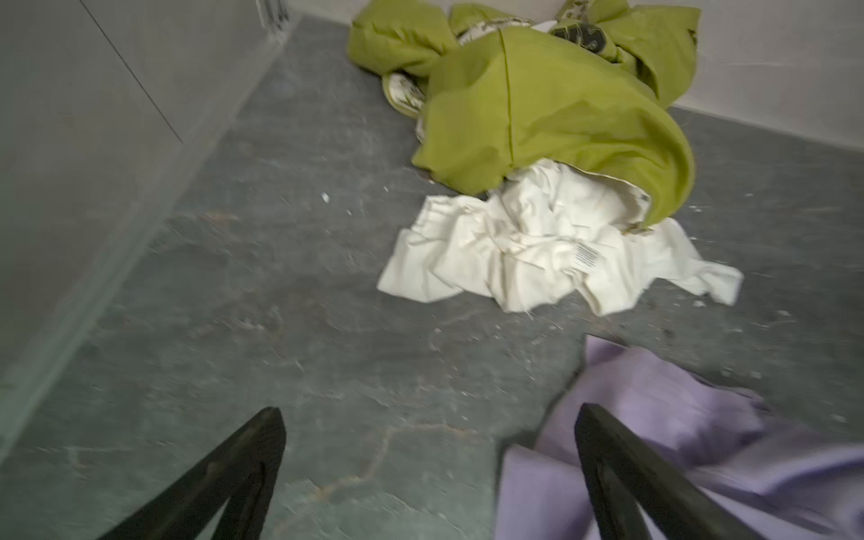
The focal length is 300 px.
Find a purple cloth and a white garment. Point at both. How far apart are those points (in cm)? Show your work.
Purple cloth: pixel (787, 479), depth: about 18.5 cm
White garment: pixel (535, 244), depth: about 30.5 cm
Difference in the image plane: about 17.9 cm
Depth difference = 30.5 - 18.5 = 12.0 cm
Distance = sqrt(difference in the image plane^2 + depth difference^2) = sqrt(17.9^2 + 12.0^2) = 21.6 cm
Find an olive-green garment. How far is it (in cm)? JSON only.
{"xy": [526, 98], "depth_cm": 26.1}
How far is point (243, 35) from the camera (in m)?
0.486
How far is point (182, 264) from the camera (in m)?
0.299
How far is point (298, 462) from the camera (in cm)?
24.2
